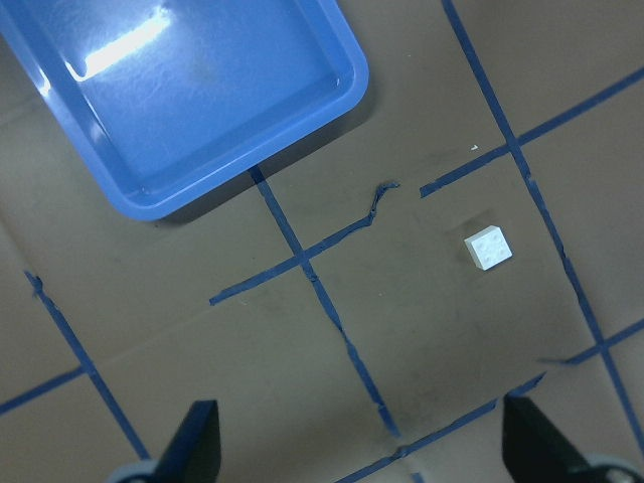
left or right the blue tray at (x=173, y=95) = left
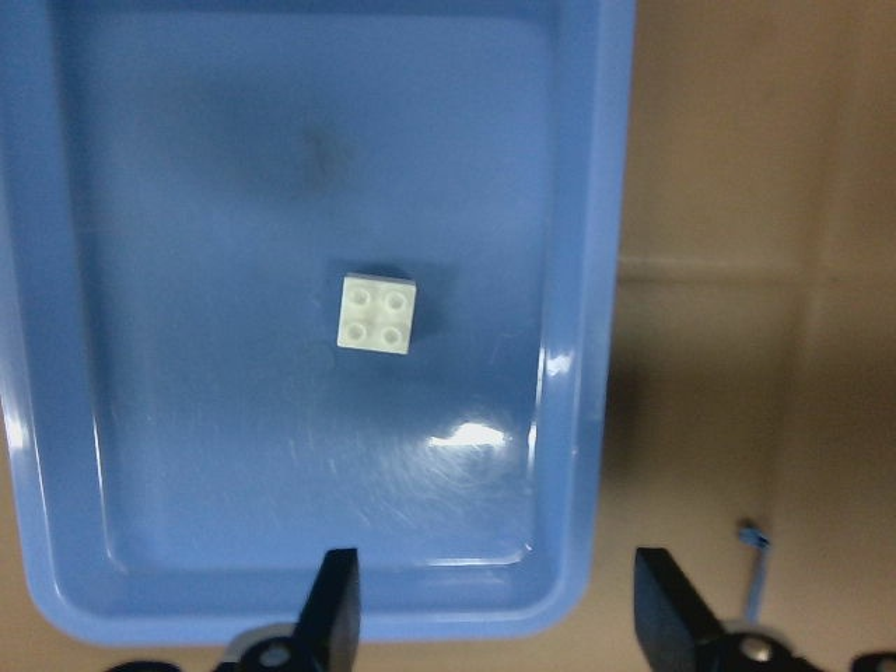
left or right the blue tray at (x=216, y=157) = left
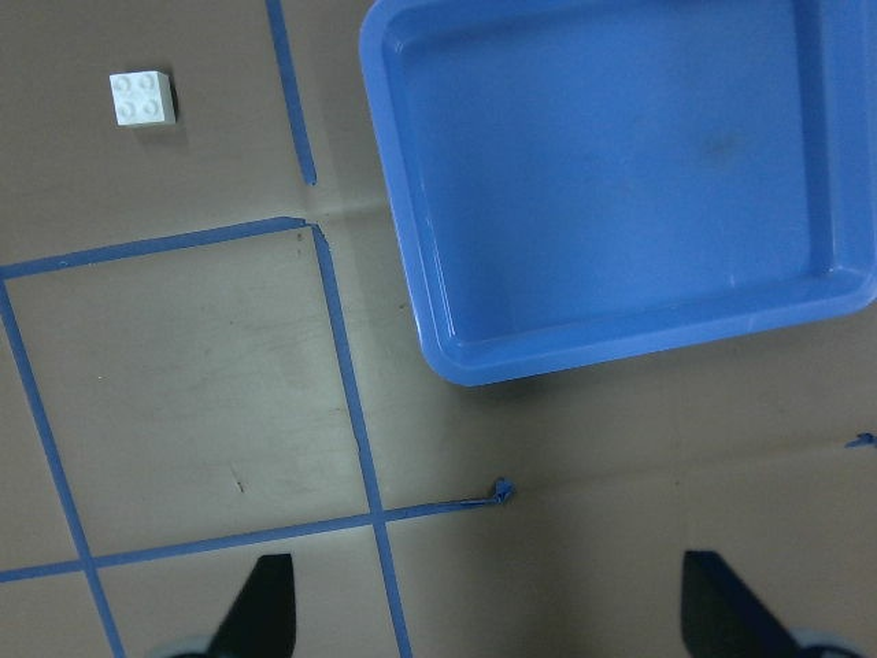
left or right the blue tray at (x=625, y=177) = right
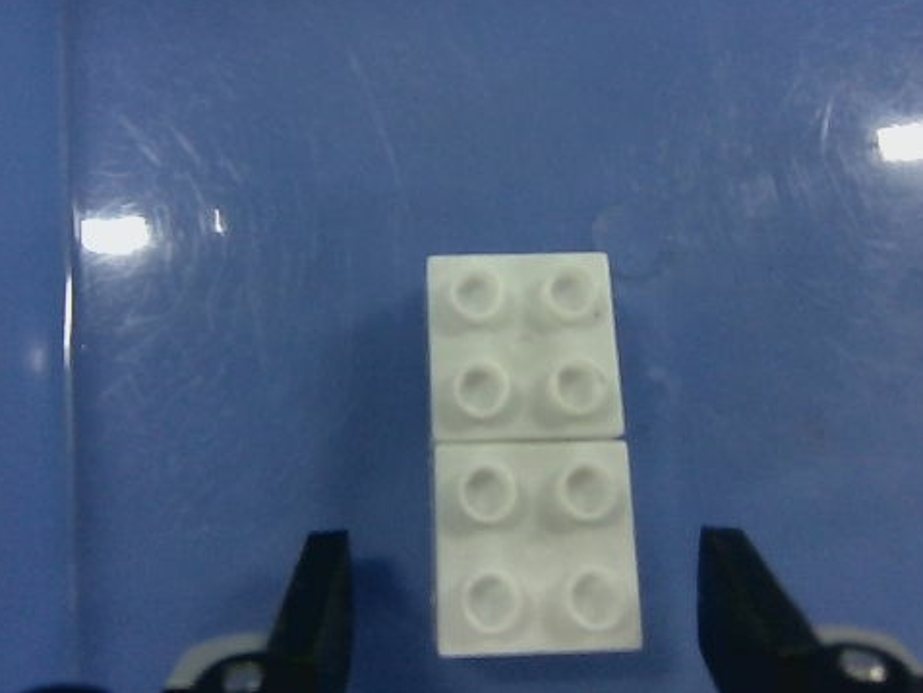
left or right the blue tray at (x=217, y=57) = left
